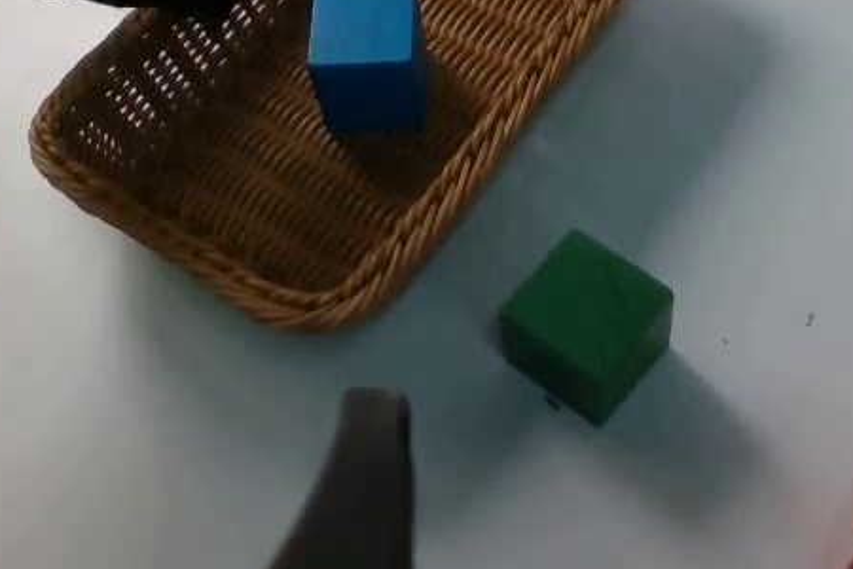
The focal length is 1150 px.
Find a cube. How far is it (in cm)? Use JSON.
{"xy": [366, 52], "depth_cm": 53.0}
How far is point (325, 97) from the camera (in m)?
0.549
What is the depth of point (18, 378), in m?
0.539
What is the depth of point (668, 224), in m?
0.529
